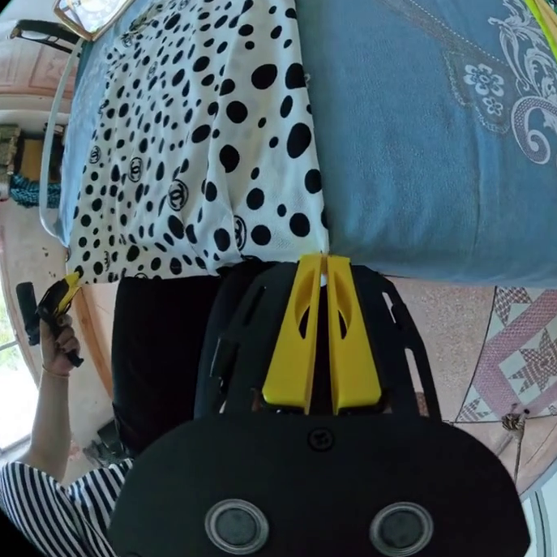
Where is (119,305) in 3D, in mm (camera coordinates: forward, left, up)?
(313, 250, -44)

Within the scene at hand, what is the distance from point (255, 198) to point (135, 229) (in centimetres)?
23.6

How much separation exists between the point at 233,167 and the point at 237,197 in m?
0.033

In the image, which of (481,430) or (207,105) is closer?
(207,105)

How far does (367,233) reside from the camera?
18.0 centimetres

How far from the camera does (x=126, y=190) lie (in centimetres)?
34.4

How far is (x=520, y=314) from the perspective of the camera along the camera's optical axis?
48.6cm

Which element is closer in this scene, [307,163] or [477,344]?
[307,163]

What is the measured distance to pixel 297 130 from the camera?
0.594 ft

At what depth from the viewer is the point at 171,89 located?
26.6 cm

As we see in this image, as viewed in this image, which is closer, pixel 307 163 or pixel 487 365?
pixel 307 163

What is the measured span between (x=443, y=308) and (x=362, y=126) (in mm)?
718

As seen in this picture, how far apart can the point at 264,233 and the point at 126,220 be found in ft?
0.941

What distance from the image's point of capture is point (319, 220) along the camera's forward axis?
0.612 ft

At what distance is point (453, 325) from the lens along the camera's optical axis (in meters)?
0.622

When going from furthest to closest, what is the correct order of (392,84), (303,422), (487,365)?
(487,365) → (392,84) → (303,422)

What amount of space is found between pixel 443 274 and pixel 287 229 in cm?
15.0

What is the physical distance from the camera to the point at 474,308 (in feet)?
1.883

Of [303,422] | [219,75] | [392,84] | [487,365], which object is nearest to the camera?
[303,422]

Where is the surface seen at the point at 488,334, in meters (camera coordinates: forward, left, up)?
(0.561, -0.728, -0.219)

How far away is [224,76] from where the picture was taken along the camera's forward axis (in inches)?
7.43

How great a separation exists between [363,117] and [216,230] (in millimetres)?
187

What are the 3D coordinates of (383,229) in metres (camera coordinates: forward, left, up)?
(0.172, -0.087, 0.041)
